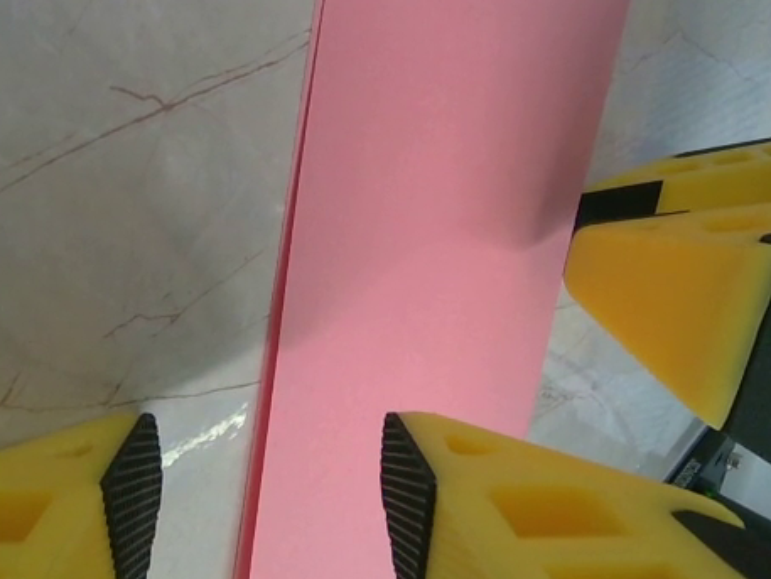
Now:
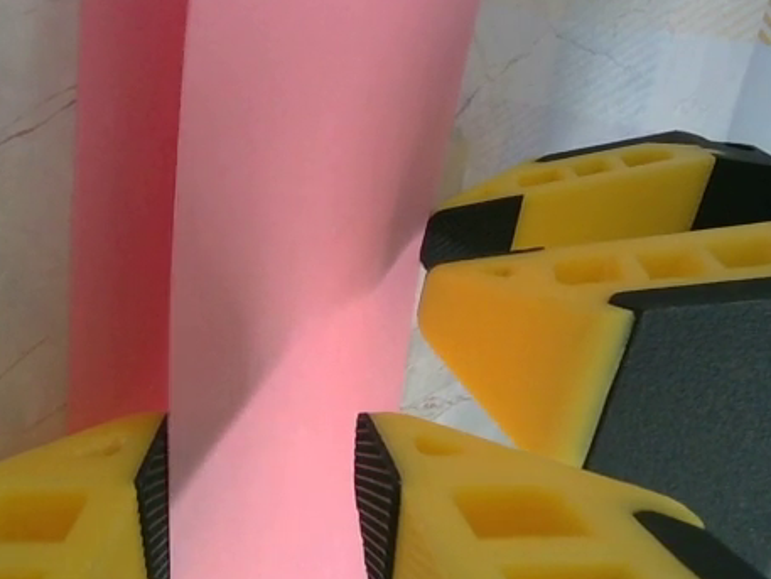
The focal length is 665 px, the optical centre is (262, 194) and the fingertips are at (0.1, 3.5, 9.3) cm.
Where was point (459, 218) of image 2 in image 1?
[602, 201]
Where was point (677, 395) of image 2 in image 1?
out of view
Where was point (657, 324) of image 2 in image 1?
out of view
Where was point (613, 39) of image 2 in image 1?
[735, 48]
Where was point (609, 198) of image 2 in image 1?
[750, 180]
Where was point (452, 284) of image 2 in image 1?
[601, 238]
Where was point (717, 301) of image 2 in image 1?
out of view
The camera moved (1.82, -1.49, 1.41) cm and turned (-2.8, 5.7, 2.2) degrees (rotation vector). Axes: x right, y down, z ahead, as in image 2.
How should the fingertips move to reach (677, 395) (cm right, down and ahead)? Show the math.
Same point in image 1: out of view, so can't triangulate
Depth ≈ 9.8 cm
Right of the camera = (x - centre x) × depth / focal length = (677 - 262) × 9.8 / 665 = 6.1 cm
Down from the camera = (y - centre y) × depth / focal length = (395 - 194) × 9.8 / 665 = 3.0 cm
Offset = (right, down, depth) - fingertips = (6.1, 3.0, 9.8) - (0.1, 3.5, 9.3) = (6.0, -0.5, 0.5) cm
Is that point where the fingertips would close? no
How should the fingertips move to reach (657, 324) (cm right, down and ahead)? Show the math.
Same point in image 1: out of view, so can't triangulate
Depth ≈ 9.6 cm
Right of the camera = (x - centre x) × depth / focal length = (657 - 262) × 9.6 / 665 = 5.7 cm
Down from the camera = (y - centre y) × depth / focal length = (324 - 194) × 9.6 / 665 = 1.9 cm
Offset = (right, down, depth) - fingertips = (5.7, 1.9, 9.6) - (0.1, 3.5, 9.3) = (5.6, -1.6, 0.3) cm
Is that point where the fingertips would close? no
